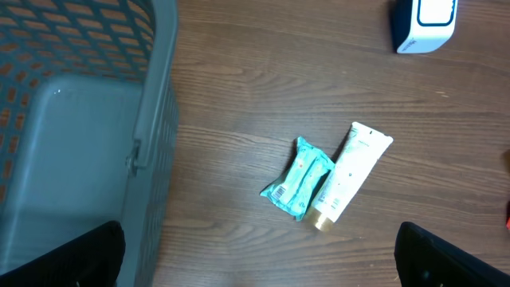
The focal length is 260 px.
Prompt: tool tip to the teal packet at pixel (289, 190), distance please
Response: 355 millimeters

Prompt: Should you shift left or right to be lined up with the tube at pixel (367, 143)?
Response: Right

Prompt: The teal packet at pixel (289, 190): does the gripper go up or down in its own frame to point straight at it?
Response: Down

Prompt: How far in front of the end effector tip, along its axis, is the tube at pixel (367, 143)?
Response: 344 millimeters

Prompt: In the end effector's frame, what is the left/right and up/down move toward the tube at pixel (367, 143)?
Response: 198 millimeters to the right, 130 millimeters down

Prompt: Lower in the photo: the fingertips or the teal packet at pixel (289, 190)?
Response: The fingertips

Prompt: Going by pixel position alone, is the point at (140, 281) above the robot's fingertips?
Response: No

